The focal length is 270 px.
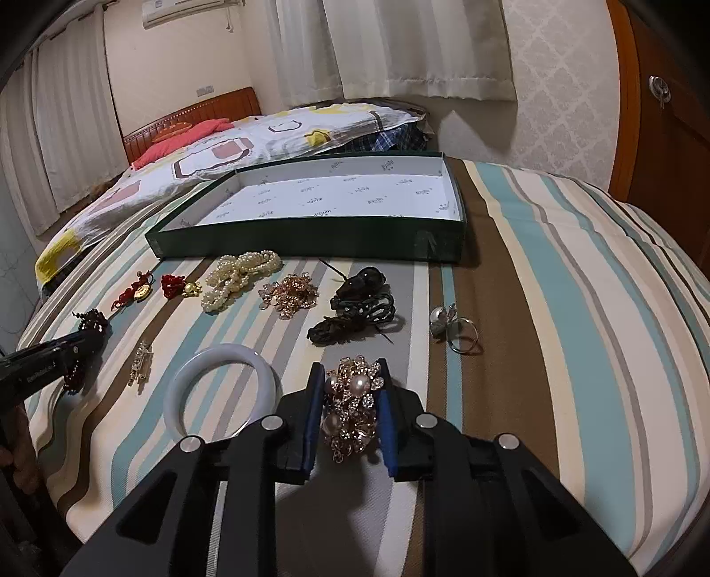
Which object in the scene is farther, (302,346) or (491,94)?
(491,94)

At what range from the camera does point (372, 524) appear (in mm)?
79

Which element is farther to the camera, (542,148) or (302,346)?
(542,148)

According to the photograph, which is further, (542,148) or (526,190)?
(542,148)

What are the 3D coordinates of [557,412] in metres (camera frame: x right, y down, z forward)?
(0.104, 0.053, 0.096)

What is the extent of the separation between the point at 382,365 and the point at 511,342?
0.078 metres

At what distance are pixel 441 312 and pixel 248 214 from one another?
10.54 inches

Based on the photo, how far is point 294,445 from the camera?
0.231 feet

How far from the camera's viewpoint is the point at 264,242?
0.216 m

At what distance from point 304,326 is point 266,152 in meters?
0.738

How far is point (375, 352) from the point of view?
14.3cm

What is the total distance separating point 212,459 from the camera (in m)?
0.064

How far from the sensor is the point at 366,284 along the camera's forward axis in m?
0.169

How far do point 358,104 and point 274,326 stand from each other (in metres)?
1.194

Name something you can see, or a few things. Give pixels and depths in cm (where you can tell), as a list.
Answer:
- black cord necklace (360, 306)
- pearl brooch (353, 406): 10.4 cm
- bed (555, 275): 16.3 cm
- pearl strand (240, 278)
- white bangle (222, 391)
- ring (457, 331)

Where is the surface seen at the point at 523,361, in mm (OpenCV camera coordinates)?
(94, 31, 121)

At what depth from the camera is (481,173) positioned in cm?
31.7

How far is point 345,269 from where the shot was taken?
199 millimetres
